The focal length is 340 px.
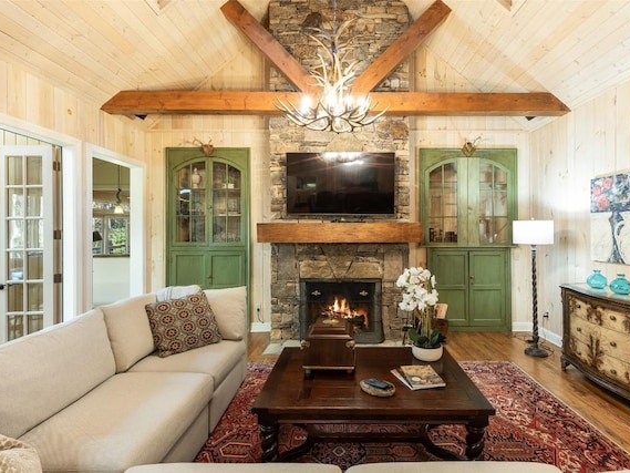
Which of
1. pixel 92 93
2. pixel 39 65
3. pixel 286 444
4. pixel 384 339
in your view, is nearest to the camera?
pixel 286 444

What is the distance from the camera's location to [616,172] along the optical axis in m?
3.29

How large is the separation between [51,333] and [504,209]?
5215 mm

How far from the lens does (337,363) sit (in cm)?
212

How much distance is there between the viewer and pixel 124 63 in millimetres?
3521

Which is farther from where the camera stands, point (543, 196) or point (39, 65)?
point (543, 196)

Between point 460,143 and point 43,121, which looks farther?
point 460,143

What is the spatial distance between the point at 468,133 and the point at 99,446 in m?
5.17

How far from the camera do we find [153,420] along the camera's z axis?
5.40ft

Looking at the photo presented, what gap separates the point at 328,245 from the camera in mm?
4433

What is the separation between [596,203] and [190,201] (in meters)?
5.00

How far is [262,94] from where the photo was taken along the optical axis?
12.9 ft

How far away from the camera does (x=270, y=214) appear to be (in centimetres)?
467

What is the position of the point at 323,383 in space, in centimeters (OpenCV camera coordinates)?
(5, 88, 201)

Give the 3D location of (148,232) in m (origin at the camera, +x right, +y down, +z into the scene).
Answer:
(-2.42, -0.07, 4.90)

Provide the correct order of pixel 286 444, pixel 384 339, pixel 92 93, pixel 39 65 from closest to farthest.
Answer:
pixel 286 444 → pixel 39 65 → pixel 92 93 → pixel 384 339

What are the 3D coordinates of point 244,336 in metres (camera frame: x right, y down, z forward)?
(-0.62, 0.88, 2.96)

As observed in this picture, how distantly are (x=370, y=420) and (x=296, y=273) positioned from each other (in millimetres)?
2821

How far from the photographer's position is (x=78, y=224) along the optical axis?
350cm

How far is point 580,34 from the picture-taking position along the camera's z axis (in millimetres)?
3040

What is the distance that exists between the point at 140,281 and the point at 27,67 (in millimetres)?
2847

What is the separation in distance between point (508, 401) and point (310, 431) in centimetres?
177

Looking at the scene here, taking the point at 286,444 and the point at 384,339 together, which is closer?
the point at 286,444
